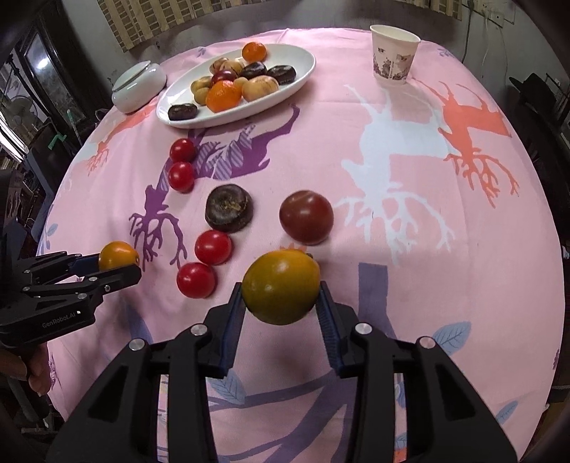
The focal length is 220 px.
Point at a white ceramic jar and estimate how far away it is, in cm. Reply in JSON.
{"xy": [141, 82], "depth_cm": 30.5}
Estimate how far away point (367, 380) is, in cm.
5.2
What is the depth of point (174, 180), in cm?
20.0
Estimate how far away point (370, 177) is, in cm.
18.3
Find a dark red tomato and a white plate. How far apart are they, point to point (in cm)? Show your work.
Dark red tomato: at (212, 248), depth ≈ 16.4 cm
White plate: at (280, 53), depth ≈ 29.3 cm
Gap in the image plane ≈ 33.4 cm
Depth gap = 29.3 - 16.4 = 12.9 cm
Distance = √(gap in the image plane² + depth gap²) = √(33.4² + 12.9²) = 35.8 cm
